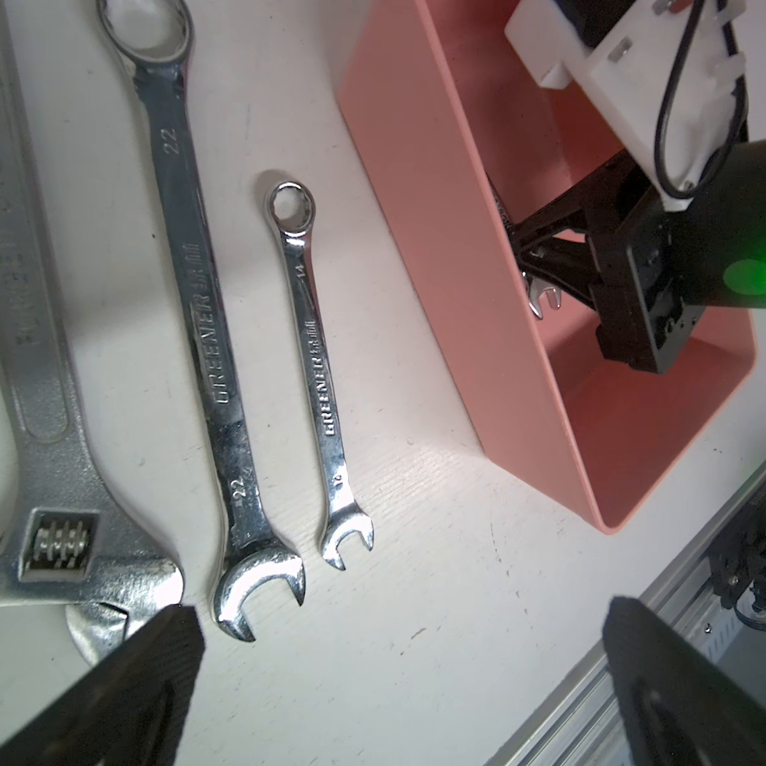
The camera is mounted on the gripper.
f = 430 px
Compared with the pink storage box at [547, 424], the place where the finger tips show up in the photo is lower.
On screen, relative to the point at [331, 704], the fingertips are higher.
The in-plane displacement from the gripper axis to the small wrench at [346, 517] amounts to 0.030 m left and 0.070 m down.
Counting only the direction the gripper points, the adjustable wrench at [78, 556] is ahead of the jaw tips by 0.053 m.
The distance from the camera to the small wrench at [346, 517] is 0.218 m.
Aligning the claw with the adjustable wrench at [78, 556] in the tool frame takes 0.123 m left and 0.041 m down.
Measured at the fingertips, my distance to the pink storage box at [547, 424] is 0.115 m.
